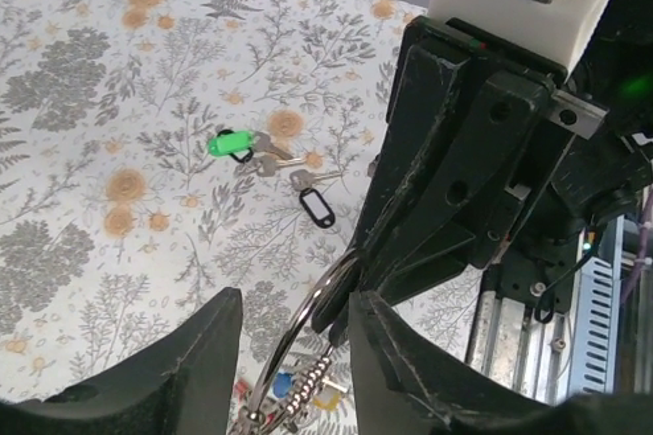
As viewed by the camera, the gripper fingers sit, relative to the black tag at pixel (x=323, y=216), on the left.
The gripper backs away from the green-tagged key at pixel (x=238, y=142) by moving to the right.
